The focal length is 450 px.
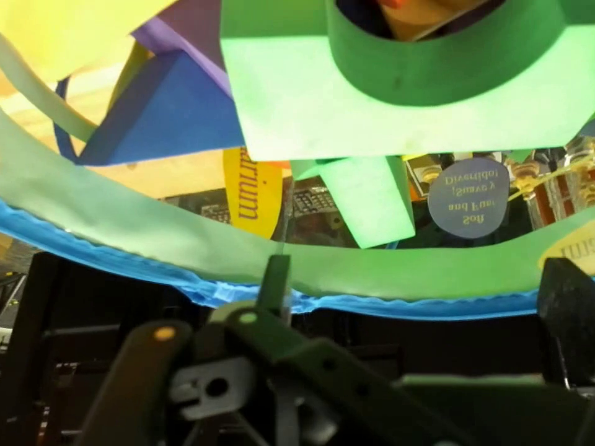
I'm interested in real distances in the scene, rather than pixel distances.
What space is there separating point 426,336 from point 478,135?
84.1cm

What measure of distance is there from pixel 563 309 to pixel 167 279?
216mm

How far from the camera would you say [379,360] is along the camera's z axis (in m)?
0.980

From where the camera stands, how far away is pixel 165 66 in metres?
0.243

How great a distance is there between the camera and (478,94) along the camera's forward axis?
0.581 ft

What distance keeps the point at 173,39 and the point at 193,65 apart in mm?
16

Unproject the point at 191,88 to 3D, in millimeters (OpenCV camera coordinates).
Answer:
(-56, -71, 247)

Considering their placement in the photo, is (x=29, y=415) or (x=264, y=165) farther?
(x=29, y=415)

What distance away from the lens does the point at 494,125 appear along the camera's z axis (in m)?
0.195

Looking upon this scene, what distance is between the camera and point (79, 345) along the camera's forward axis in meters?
1.343

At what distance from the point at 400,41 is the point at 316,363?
0.159 metres

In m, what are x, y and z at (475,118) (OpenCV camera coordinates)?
(0.076, -0.045, 0.189)

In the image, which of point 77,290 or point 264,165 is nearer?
point 264,165

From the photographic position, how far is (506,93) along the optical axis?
176 mm

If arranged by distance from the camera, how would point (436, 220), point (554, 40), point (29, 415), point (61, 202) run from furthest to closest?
point (29, 415) > point (436, 220) > point (61, 202) > point (554, 40)

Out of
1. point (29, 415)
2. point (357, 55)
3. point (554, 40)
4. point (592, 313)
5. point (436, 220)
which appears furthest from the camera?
point (29, 415)

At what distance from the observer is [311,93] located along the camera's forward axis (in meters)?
0.175

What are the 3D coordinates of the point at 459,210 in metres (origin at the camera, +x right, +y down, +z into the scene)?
(0.110, -0.008, 0.300)

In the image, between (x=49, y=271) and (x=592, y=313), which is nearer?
(x=592, y=313)

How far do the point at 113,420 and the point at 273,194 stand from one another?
28.9 centimetres

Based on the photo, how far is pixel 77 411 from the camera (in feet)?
4.084

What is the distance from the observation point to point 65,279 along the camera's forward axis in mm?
1472

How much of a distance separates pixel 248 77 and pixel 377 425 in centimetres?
13.1
